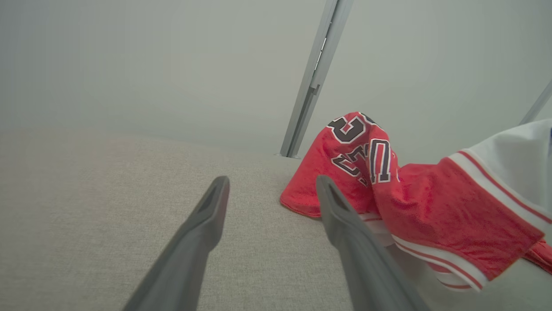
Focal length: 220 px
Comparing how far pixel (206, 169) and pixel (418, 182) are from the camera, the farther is pixel (206, 169).
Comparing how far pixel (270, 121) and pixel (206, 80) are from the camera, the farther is pixel (270, 121).
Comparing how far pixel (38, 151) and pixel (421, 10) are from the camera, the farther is pixel (421, 10).
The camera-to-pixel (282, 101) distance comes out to 27.7in.
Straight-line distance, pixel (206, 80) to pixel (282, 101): 9.2in.
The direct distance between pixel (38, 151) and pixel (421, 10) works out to 37.2in.
